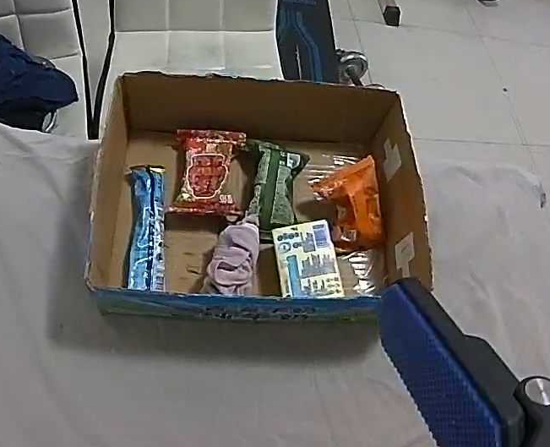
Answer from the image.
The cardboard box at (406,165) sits 58.6 cm from the camera.
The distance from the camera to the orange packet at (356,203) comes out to 59.2 cm.
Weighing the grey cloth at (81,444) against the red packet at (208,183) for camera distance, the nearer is the grey cloth.
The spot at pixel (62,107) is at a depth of 102.6 cm.
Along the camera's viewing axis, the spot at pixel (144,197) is 58.6 cm out.
